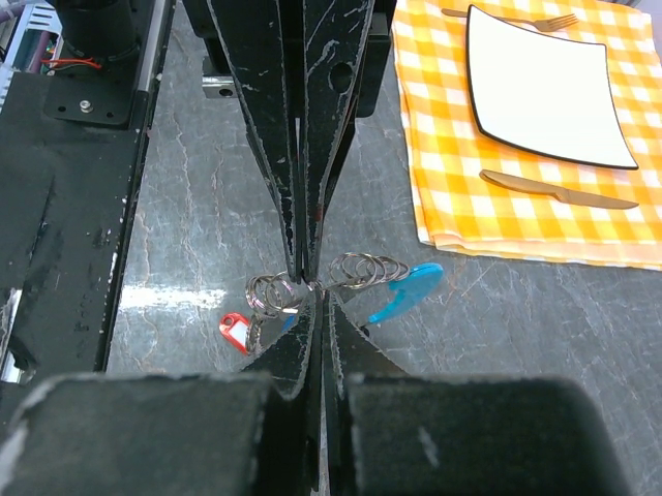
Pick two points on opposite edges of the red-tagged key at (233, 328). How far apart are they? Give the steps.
Actual size ≈ 2.5 cm
Opposite edges: (233, 344), (235, 313)
Size in pixels = √((235 - 233)² + (344 - 313)²) = 31 px
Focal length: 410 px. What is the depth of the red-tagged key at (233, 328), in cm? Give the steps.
Distance = focal length × actual size / size in pixels = 410 × 2.5 / 31 = 33.1 cm
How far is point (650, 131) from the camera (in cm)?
54.8
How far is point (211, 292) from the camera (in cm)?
33.8
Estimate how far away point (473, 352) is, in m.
0.37
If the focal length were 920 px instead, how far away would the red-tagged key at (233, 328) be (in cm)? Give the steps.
Distance = focal length × actual size / size in pixels = 920 × 2.5 / 31 = 74.2 cm
